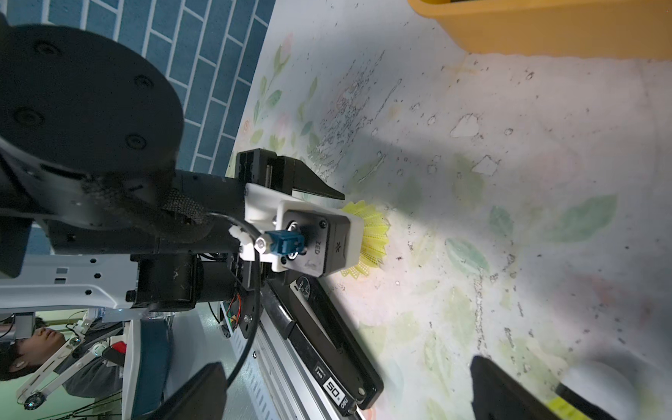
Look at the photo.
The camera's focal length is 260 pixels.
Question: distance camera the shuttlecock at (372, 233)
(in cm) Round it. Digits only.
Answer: 25

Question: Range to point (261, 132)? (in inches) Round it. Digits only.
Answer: 19

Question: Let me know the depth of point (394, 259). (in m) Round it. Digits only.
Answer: 0.23

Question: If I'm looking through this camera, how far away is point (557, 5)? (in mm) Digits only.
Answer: 118

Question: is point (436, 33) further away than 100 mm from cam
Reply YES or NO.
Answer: YES

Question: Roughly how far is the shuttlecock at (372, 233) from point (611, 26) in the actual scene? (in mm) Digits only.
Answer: 191

